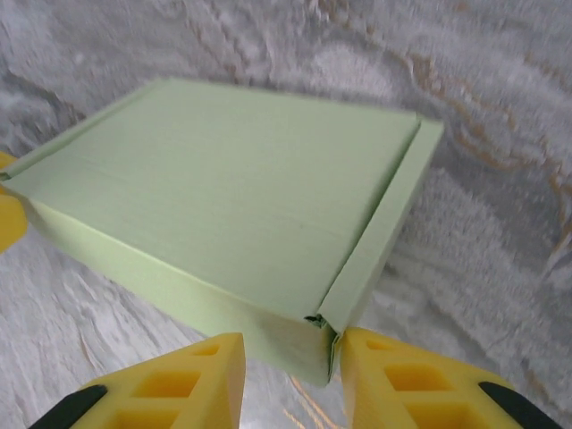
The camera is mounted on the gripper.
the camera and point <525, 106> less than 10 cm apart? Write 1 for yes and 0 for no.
0
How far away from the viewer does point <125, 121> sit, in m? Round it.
about 0.17 m
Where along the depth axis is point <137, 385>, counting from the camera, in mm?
about 66 mm
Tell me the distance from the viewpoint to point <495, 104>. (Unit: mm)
about 172 mm
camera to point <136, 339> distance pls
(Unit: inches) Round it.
about 8 in
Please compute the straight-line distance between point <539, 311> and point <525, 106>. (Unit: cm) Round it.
about 10 cm
